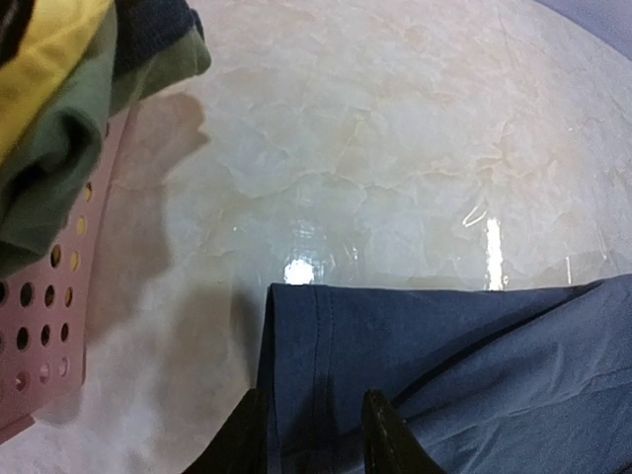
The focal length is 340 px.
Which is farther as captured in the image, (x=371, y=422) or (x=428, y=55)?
(x=428, y=55)

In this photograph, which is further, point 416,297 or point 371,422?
point 416,297

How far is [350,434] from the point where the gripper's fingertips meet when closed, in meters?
0.06

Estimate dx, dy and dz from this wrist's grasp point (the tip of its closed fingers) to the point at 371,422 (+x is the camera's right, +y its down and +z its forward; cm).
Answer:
(1.6, 0.0, -1.1)

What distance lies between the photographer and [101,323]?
0.431 feet

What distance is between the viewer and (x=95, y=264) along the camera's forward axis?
0.448 ft

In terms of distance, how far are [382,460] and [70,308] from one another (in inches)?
5.04

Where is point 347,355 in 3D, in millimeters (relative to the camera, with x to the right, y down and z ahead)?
(14, 52, 134)

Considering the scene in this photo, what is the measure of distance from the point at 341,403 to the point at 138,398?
92 mm

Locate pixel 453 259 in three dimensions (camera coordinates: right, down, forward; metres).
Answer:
(0.073, 0.014, 0.164)

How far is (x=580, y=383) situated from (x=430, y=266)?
139 mm

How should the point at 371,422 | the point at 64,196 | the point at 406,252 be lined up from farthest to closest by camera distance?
the point at 406,252
the point at 371,422
the point at 64,196

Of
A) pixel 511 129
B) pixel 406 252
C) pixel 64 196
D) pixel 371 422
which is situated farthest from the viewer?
pixel 511 129

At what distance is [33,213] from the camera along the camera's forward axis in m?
0.05

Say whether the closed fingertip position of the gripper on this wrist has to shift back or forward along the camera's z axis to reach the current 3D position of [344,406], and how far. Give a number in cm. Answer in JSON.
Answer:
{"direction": "forward", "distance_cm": 3.9}

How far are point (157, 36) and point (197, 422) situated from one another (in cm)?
15.1

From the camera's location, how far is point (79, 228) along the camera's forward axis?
11.7 cm

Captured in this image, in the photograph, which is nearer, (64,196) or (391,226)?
(64,196)

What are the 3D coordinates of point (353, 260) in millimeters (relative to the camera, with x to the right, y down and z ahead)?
(18, 13, 156)

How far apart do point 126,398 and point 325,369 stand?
0.307 ft

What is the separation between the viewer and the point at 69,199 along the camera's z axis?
0.05 meters

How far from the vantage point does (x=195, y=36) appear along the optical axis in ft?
0.30

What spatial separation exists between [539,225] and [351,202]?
12.5cm

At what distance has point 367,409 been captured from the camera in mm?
86

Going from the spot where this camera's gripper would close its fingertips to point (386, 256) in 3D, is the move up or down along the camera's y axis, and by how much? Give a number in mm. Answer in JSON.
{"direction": "up", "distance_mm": 41}

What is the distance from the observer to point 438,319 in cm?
14.4

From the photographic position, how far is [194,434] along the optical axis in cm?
12.8
